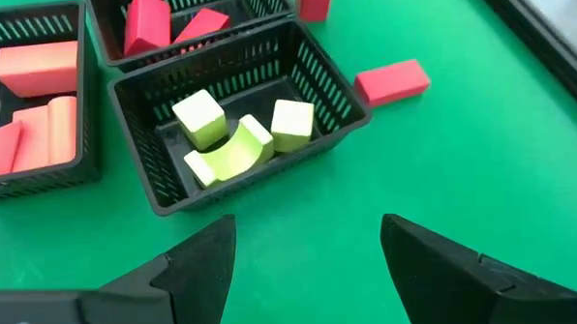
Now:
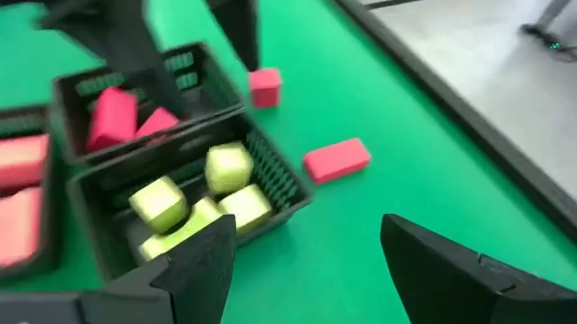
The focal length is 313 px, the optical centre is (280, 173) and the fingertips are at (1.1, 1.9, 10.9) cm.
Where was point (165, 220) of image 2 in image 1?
[205, 136]
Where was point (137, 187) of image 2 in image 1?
[180, 97]
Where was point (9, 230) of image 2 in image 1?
[48, 137]
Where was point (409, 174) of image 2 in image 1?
[472, 104]
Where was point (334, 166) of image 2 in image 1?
[390, 90]
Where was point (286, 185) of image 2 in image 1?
[337, 105]
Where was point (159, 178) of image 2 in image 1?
[200, 90]
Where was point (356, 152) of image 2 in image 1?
[414, 75]
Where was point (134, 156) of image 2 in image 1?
[171, 63]
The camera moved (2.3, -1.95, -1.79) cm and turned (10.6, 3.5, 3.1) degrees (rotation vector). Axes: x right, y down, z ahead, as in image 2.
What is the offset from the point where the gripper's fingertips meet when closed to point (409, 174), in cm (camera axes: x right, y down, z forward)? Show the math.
In image 1: (472, 104)
Lens distortion: small
Corrected for the turn = (472, 104) rotated by (-10.6, -3.5, -3.1) degrees = (440, 155)
Shift in x = 440 - 409 = 31 px
Pixels from centre = 440 - 280 = 160 px
Depth = (focal length × move right - pixels from centre × move ahead) / shift = (313 × 2.3 - 160 × (-1.79)) / 31 = (719.9 - (-286.4)) / 31 = 1006.3 / 31 = 32.5 cm
Right of the camera ≈ 13.6 cm
Down from the camera ≈ 0.1 cm
From the fingertips = (right, down, depth) - fingertips = (13.6, 0.1, 32.5) - (1.1, 1.9, 10.9) = (12.5, -1.8, 21.6) cm
Is that point where the fingertips would close? no
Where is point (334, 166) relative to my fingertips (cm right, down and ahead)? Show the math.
In image 1: (390, 90)
Lens distortion: small
Corrected for the turn = (390, 90) rotated by (-10.6, -3.5, -3.1) degrees = (363, 146)
Shift in x = 363 - 334 = 29 px
Pixels from centre = 363 - 280 = 83 px
Depth = (focal length × move right - pixels from centre × move ahead) / shift = (313 × 2.3 - 83 × (-1.79)) / 29 = (719.9 - (-148.57)) / 29 = 868.47 / 29 = 29.9 cm
Right of the camera = (x - centre x) × depth / focal length = (334 - 280) × 29.9 / 313 = 5.2 cm
Down from the camera = (y - centre y) × depth / focal length = (166 - 173) × 29.9 / 313 = -0.7 cm
From the fingertips = (right, down, depth) - fingertips = (5.2, -0.7, 29.9) - (1.1, 1.9, 10.9) = (4.1, -2.6, 19.0) cm
Is that point where the fingertips would close? no
